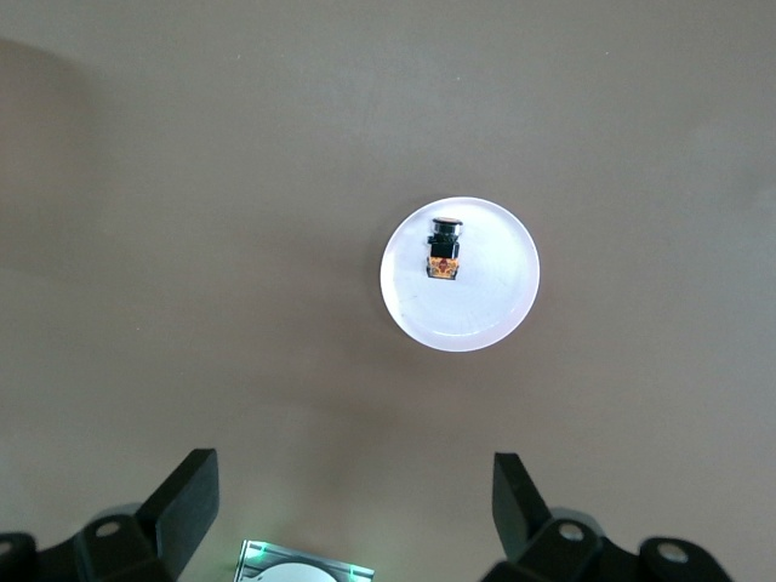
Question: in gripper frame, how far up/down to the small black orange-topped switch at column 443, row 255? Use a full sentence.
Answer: For the arm to point straight at the small black orange-topped switch at column 443, row 255, its up/down shift in the gripper frame is 59 mm up.

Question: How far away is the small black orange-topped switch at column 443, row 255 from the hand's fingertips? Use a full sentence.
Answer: Right now, the small black orange-topped switch at column 443, row 255 is 385 mm from the gripper tips.

